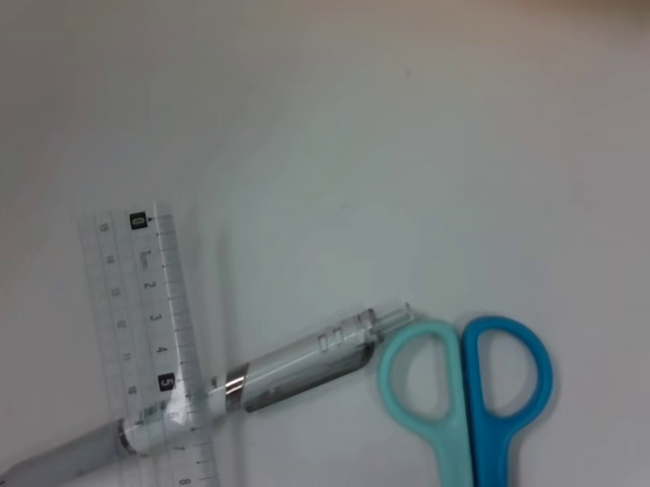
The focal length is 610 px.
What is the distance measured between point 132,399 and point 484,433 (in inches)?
4.15

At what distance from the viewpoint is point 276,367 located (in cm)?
18.9

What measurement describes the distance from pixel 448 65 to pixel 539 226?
0.063 metres

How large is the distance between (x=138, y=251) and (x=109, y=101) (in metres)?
0.062

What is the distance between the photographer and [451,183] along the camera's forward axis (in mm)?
204

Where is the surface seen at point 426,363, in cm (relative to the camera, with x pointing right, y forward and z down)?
(3.0, 19.4, 3.8)

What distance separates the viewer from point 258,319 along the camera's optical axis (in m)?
0.200

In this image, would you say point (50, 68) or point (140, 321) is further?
point (50, 68)

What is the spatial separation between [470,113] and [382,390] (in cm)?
9.6

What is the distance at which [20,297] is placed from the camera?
207 millimetres

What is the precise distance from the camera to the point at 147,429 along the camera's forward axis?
0.184 m

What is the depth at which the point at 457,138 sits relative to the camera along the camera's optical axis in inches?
8.13

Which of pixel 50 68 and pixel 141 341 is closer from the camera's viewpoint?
pixel 141 341

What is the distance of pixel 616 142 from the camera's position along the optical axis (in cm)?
20.3

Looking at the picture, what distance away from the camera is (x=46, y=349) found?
203 millimetres

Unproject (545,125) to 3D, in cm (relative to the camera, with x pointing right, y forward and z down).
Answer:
(7.1, 20.5, -4.0)

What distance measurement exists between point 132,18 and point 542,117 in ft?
0.486

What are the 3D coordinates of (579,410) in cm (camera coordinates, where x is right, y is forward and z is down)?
(7.5, 18.9, 5.0)

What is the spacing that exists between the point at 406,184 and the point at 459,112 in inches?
1.21

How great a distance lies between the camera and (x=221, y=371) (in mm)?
198
